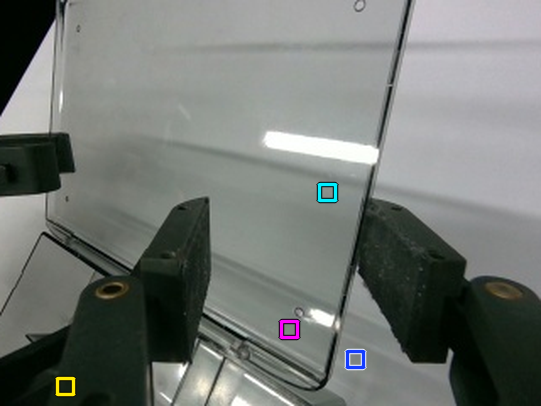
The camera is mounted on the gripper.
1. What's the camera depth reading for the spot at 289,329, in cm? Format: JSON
{"result_cm": 16.6}
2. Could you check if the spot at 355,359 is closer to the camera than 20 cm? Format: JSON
{"result": true}
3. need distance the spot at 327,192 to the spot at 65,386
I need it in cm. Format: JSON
{"result_cm": 14.4}
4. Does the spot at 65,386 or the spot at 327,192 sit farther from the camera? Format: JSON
{"result": "spot at 327,192"}
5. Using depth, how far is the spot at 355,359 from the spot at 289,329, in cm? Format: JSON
{"result_cm": 3.2}
